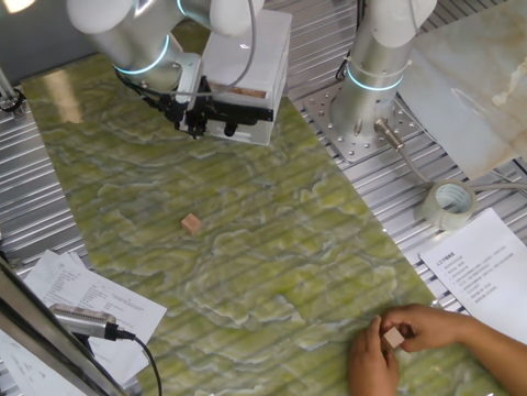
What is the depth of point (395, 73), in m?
1.081
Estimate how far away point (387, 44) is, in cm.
100.4
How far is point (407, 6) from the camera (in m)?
0.919
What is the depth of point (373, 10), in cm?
93.8
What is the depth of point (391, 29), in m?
0.967
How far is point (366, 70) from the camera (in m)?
1.079
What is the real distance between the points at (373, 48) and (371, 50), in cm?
0.6
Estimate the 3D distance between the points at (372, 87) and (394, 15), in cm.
19.6
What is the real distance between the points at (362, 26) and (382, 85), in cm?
14.0
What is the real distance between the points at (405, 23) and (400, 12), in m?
0.030
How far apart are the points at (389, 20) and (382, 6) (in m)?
0.036
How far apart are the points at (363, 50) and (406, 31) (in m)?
0.100
